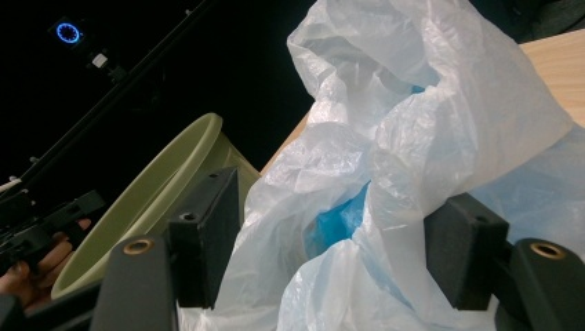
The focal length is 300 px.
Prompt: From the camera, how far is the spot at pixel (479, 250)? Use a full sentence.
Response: In camera coordinates, the spot at pixel (479, 250) has a depth of 7.0 centimetres.

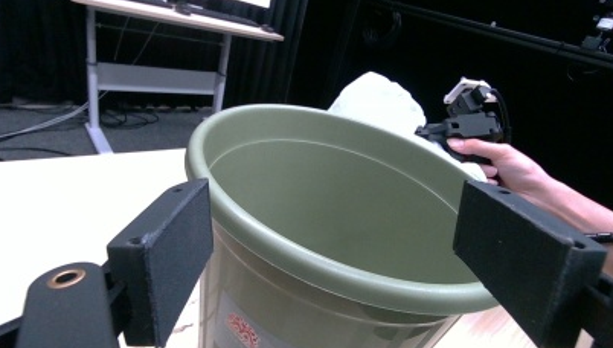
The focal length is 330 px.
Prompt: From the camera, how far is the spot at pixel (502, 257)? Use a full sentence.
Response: In camera coordinates, the spot at pixel (502, 257) has a depth of 8.2 centimetres.

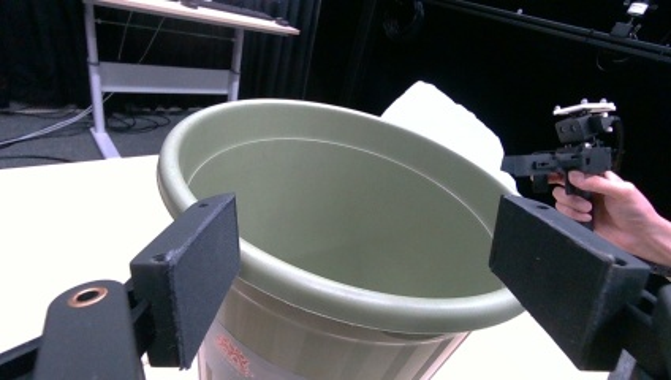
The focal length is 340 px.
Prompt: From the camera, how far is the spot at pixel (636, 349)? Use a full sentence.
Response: In camera coordinates, the spot at pixel (636, 349) has a depth of 6.3 centimetres.

